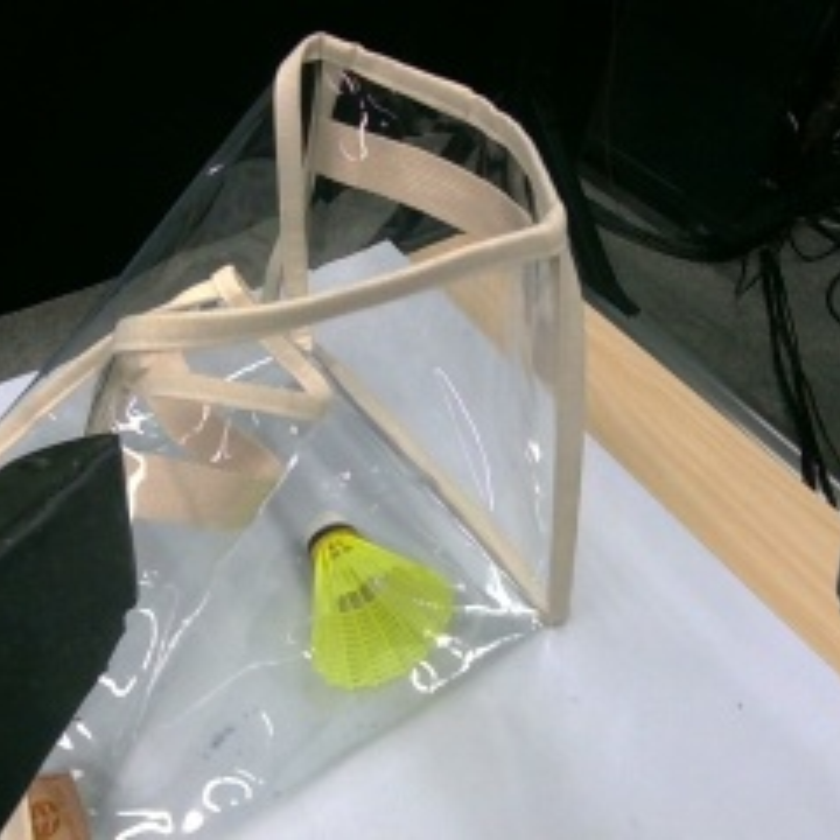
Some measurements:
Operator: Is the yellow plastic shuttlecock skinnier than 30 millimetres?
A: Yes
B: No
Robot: B
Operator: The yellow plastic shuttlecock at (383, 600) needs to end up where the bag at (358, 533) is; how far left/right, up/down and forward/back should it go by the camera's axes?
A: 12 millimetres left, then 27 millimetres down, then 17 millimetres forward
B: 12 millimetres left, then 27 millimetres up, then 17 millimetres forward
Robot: B
